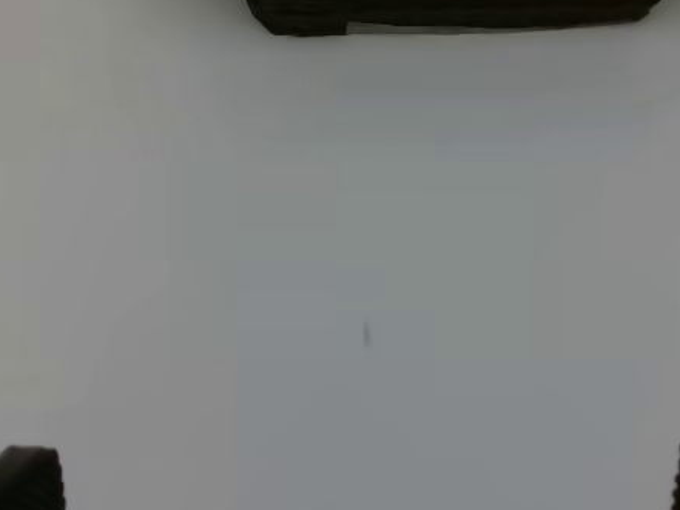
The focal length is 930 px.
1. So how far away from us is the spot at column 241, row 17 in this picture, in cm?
It's 53.1 centimetres away.
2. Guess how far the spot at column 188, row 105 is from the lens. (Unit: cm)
Roughly 49.1 centimetres from the viewpoint.
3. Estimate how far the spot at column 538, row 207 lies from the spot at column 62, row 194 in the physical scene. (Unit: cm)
About 23.4 centimetres.
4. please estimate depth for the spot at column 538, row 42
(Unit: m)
Somewhere near 0.534 metres.
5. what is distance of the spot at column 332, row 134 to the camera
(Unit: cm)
48.6 centimetres.
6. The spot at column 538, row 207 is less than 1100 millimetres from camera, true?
Yes.
